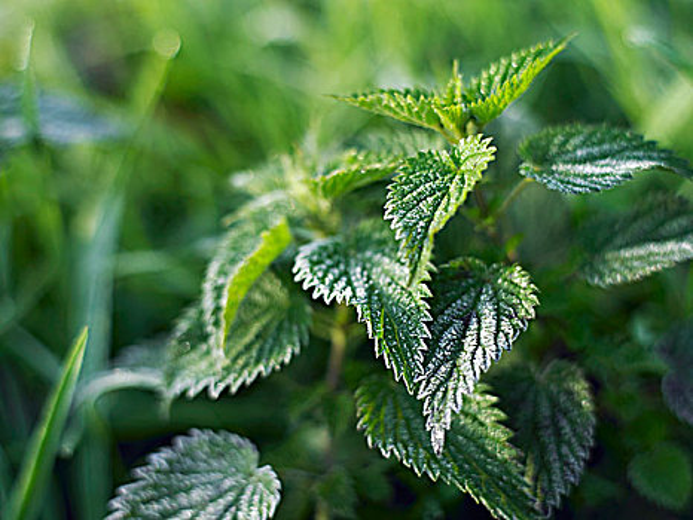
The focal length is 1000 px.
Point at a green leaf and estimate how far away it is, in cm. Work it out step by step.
Location: (470, 333)
Edges: (432, 443), (500, 265)
Size in pixels = sqrt((500 - 432)**2 + (443 - 265)**2) = 191 px
Real size ~ 4.8 cm
Distance = focal length * real size / size in pixels = 1000 * 4.8 / 191 = 25.1 cm
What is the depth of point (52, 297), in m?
0.408
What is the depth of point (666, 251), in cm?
28.2
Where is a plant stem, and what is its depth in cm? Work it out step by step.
Location: (336, 348)
Edges: (330, 391), (342, 305)
Size in pixels = sqrt((342 - 330)**2 + (391 - 305)**2) = 87 px
Real size ~ 2.8 cm
Distance = focal length * real size / size in pixels = 1000 * 2.8 / 87 = 32.2 cm
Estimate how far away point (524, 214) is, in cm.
33.8
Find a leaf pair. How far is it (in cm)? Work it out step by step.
Location: (460, 95)
Edges: (338, 98), (564, 48)
Size in pixels = sqrt((564 - 338)**2 + (98 - 48)**2) = 231 px
Real size ~ 6.1 cm
Distance = focal length * real size / size in pixels = 1000 * 6.1 / 231 = 26.4 cm
